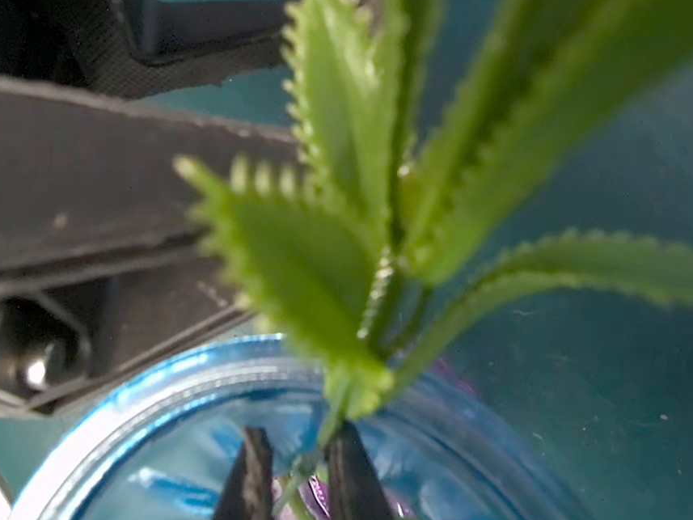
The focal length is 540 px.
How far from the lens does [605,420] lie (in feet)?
0.964

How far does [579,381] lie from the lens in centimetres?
29.7

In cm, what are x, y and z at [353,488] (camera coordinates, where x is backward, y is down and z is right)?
(-8.9, 3.1, 0.0)

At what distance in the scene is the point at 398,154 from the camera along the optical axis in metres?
0.062

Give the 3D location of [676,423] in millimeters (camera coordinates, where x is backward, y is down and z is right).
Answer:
(-292, 68, 153)

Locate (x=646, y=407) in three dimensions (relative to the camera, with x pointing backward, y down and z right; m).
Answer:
(-0.293, 0.062, 0.141)

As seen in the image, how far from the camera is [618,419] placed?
0.963 ft

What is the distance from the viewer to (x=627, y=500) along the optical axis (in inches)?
11.36

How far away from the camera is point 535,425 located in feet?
0.969

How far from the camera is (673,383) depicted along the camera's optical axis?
0.965ft

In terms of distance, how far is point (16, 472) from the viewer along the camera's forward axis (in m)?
0.311

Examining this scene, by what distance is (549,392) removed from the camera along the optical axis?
0.297 meters
